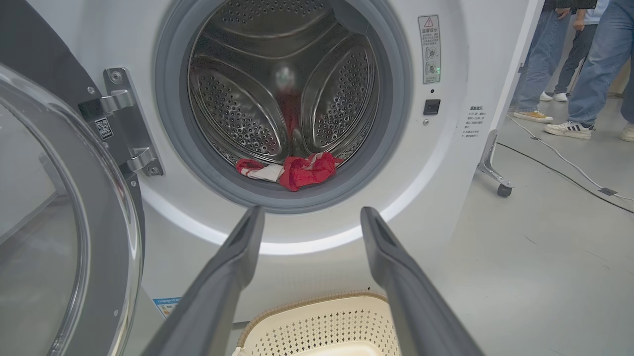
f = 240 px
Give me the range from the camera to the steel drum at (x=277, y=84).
~60 centimeters
